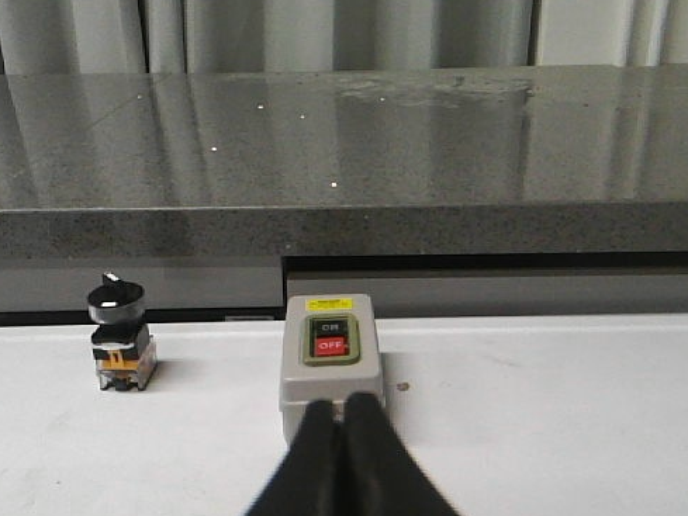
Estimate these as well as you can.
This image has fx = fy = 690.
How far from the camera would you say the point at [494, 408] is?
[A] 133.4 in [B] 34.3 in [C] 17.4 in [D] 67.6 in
[C]

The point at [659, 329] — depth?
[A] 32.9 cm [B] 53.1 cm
[B]

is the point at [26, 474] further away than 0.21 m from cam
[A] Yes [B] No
[A]

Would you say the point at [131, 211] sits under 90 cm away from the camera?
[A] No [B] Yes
[B]

